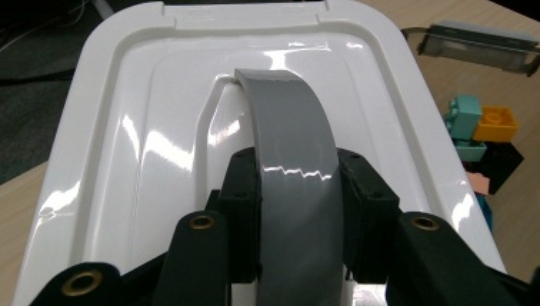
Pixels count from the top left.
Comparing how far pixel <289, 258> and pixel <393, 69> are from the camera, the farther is pixel <393, 69>.
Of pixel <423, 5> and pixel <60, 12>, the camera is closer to pixel <423, 5>.
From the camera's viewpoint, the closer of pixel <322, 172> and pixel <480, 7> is pixel <322, 172>.
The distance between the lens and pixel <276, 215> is 83 mm.
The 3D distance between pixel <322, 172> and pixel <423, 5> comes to 574 mm.
